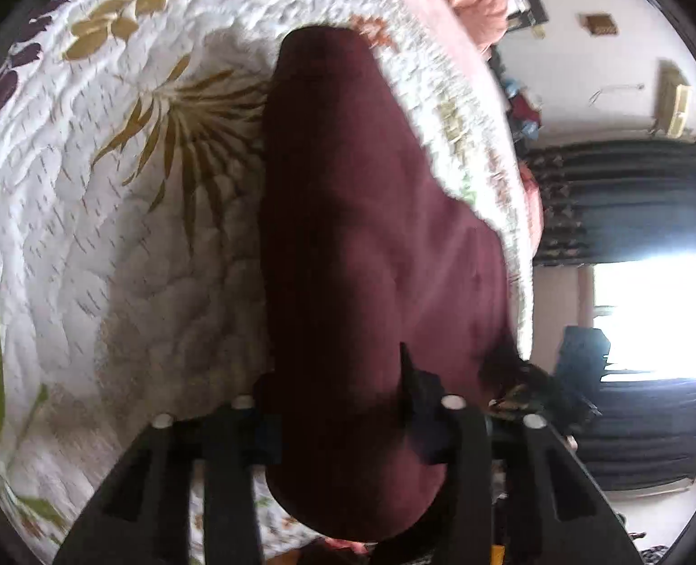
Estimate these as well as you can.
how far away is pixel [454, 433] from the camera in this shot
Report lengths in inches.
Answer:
Roughly 2.7 inches from the viewpoint.
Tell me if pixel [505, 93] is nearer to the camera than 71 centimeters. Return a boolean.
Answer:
False
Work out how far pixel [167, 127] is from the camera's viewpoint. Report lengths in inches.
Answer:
I'd say 3.5 inches.
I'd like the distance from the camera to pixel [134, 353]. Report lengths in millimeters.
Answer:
Depth: 84 millimeters.
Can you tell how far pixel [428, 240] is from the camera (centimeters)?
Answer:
Approximately 15.2 centimeters.
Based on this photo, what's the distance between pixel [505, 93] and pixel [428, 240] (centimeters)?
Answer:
Roughly 222.5 centimeters in a straight line.
